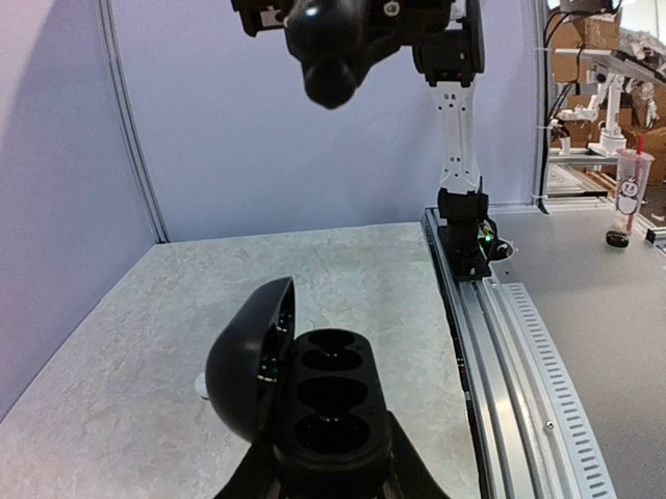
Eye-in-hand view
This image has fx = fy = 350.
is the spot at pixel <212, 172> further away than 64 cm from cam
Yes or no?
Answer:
yes
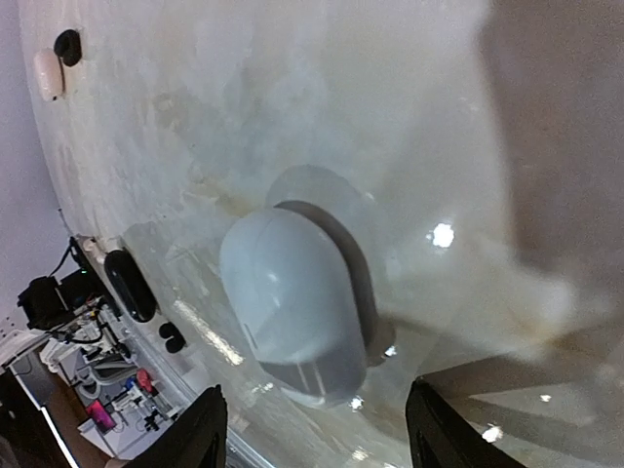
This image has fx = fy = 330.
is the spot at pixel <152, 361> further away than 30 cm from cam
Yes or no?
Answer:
yes
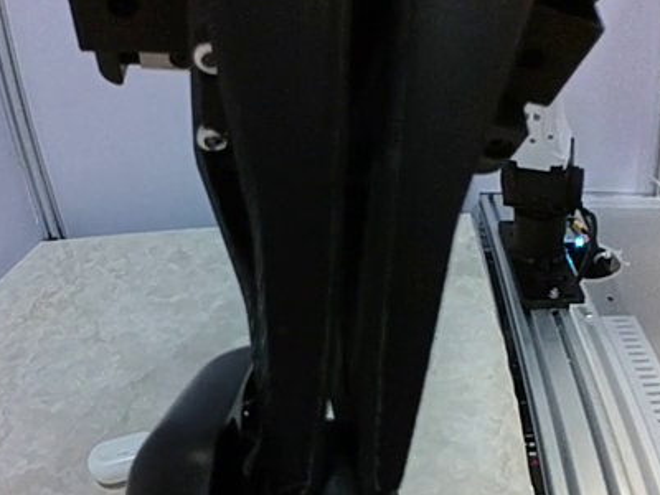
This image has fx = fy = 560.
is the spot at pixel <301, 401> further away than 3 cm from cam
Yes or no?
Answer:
yes
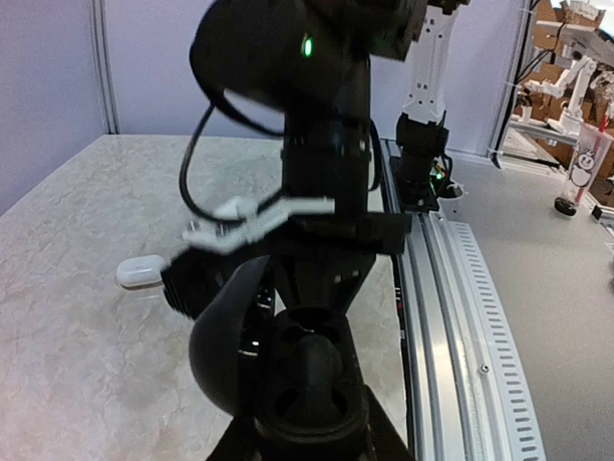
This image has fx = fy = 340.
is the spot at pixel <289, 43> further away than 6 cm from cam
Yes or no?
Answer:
yes
